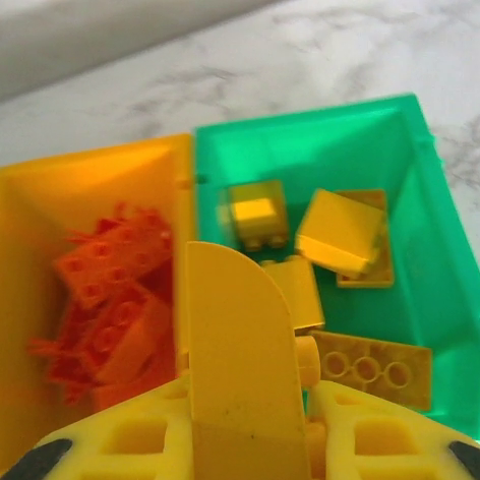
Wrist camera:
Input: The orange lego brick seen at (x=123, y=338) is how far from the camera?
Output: 19.9 centimeters.
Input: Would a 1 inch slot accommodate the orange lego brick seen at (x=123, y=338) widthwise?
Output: No.
